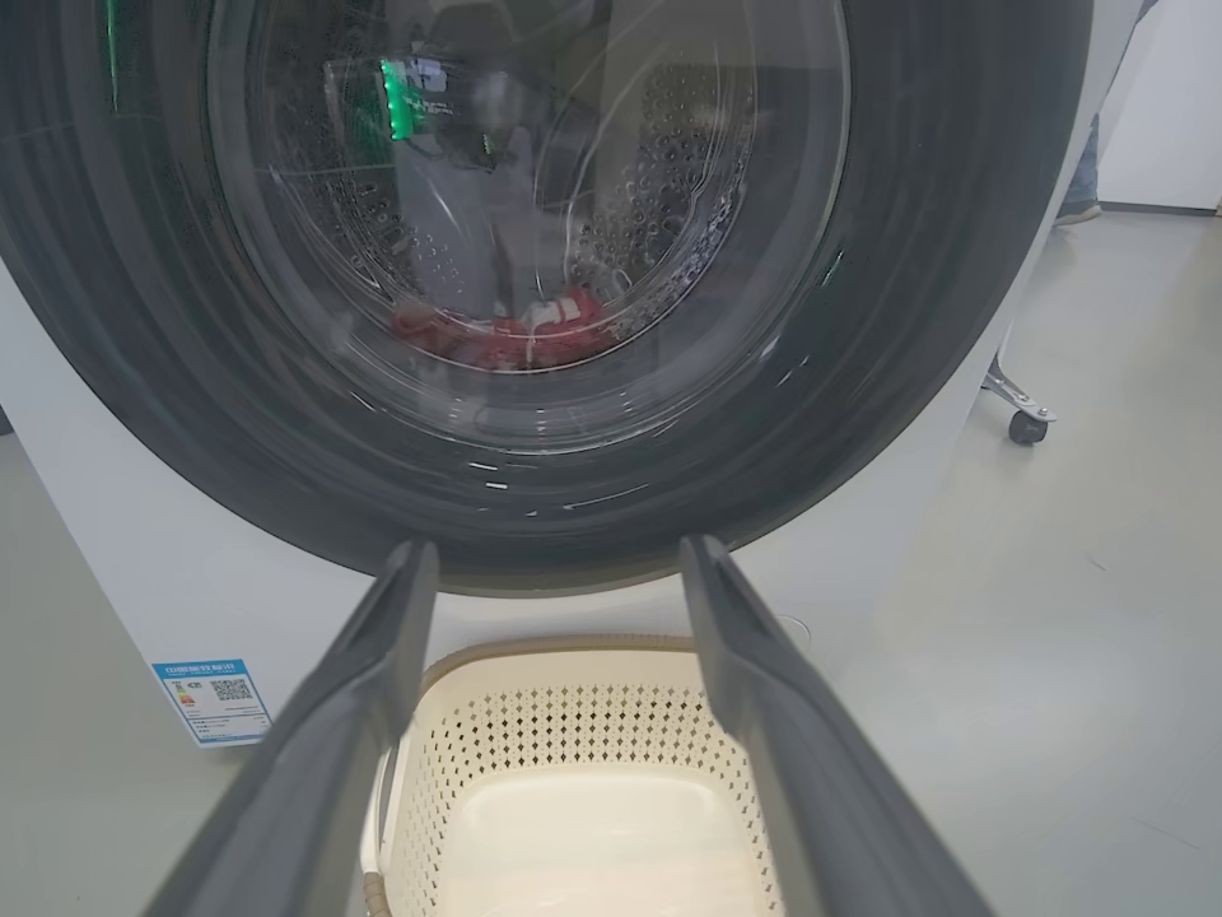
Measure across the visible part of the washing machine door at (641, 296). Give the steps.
True span: about 43.9 cm
Opposite edges: (26, 296), (1004, 296)
Span in the image = 1004 - 26 = 978 px
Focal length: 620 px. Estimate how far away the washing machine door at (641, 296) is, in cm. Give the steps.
Distance = focal length * true span / span in the image = 620 * 43.9 / 978 = 27.8 cm
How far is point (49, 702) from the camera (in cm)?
55.7
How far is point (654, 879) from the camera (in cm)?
44.9
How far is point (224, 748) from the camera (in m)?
0.525
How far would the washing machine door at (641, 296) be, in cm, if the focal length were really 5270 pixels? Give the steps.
Distance = focal length * true span / span in the image = 5270 * 43.9 / 978 = 236.6 cm
